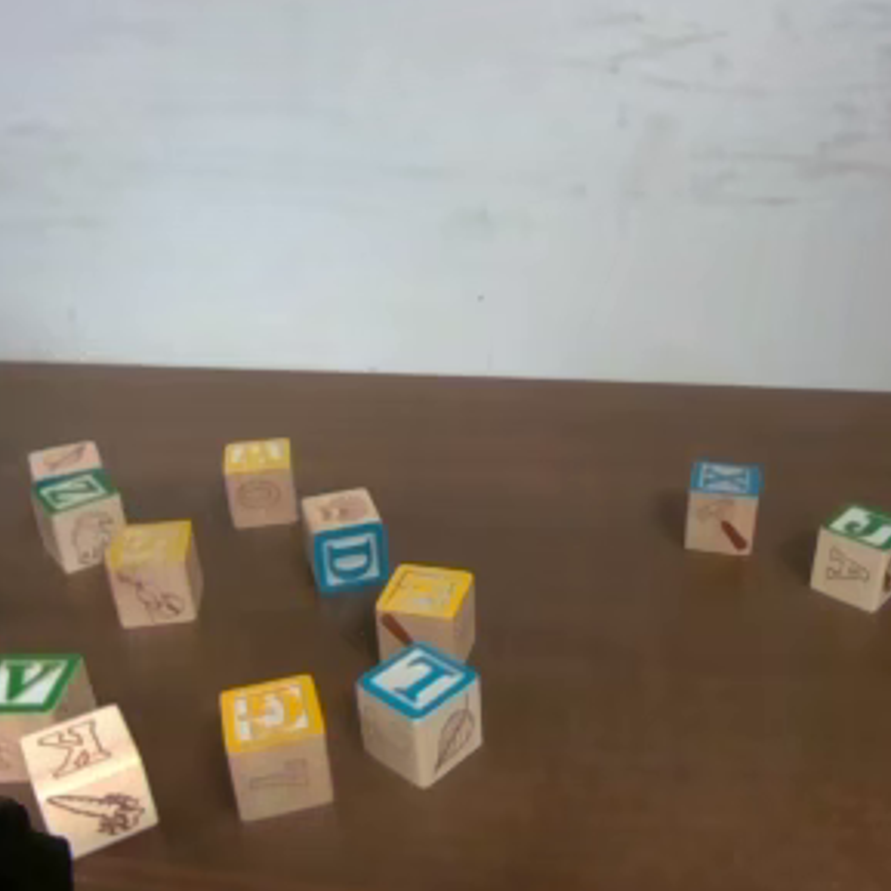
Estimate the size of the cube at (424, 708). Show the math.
True size ≈ 4.5 cm
Edge pixels: (369, 752), (474, 670)
Size in pixels = √((474 - 369)² + (752 - 670)²) = 133 px
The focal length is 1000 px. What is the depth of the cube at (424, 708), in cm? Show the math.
Depth = focal length × true size / size in pixels = 1000 × 4.5 / 133 = 33.8 cm
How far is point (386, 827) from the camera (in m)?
0.317
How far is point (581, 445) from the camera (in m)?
0.550
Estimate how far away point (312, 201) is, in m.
0.601
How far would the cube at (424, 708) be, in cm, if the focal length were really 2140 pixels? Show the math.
Depth = focal length × true size / size in pixels = 2140 × 4.5 / 133 = 72.4 cm
